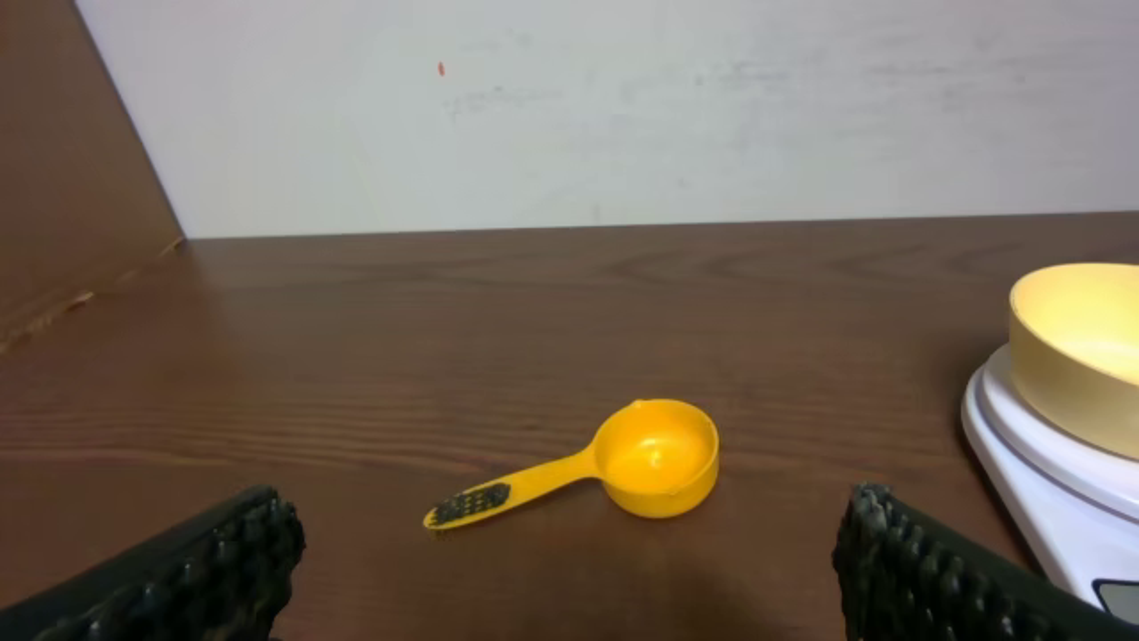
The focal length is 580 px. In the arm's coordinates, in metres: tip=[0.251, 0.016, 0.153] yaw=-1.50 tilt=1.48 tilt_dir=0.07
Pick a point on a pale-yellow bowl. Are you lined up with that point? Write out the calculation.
Pale-yellow bowl: at (1074, 328)
Where the gripper would land, going straight down: below the picture
Gap right in the picture ~ 0.262 m
Gap up in the picture ~ 0.197 m
Picture right, in the arm's axes = (cos(yaw), sin(yaw)) = (cos(-1.50), sin(-1.50)) = (0.071, -0.997)
Picture up, in the arm's axes = (-sin(yaw), cos(yaw)) = (0.997, 0.071)
Move = gap right * picture right + gap up * picture up = 0.262 * (0.071, -0.997) + 0.197 * (0.997, 0.071) = (0.215, -0.247) m
Target = tip + move = (0.251, 0.016) + (0.215, -0.247) = (0.466, -0.231) m
Length of the move = sqrt(0.215**2 + (-0.247)**2) = 0.327 m
Lined up (within 0.02 m)? 0.327 >= 0.02, so no
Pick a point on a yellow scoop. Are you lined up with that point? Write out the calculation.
Yellow scoop: at (650, 454)
Where the gripper would land, going straight down: below the picture
Gap right in the picture ~ 0.031 m
Gap up in the picture ~ 0.175 m
Picture right, in the arm's axes = (cos(yaw), sin(yaw)) = (cos(-1.50), sin(-1.50)) = (0.071, -0.997)
Picture up, in the arm's axes = (-sin(yaw), cos(yaw)) = (0.997, 0.071)
Move = gap right * picture right + gap up * picture up = 0.031 * (0.071, -0.997) + 0.175 * (0.997, 0.071) = (0.177, -0.018) m
Target = tip + move = (0.251, 0.016) + (0.177, -0.018) = (0.428, -0.002) m
Length of the move = sqrt(0.177**2 + (-0.018)**2) = 0.178 m
Lined up (within 0.02 m)? 0.178 >= 0.02, so no
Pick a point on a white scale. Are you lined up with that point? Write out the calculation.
White scale: at (1065, 483)
Where the gripper would land, going straight down: below the picture
Gap right in the picture ~ 0.210 m
Gap up in the picture ~ 0.117 m
Picture right, in the arm's axes = (cos(yaw), sin(yaw)) = (cos(-1.50), sin(-1.50)) = (0.071, -0.997)
Picture up, in the arm's axes = (-sin(yaw), cos(yaw)) = (0.997, 0.071)
Move = gap right * picture right + gap up * picture up = 0.210 * (0.071, -0.997) + 0.117 * (0.997, 0.071) = (0.132, -0.201) m
Target = tip + move = (0.251, 0.016) + (0.132, -0.201) = (0.383, -0.185) m
Length of the move = sqrt(0.132**2 + (-0.201)**2) = 0.240 m
Lined up (within 0.02 m)? 0.240 >= 0.02, so no
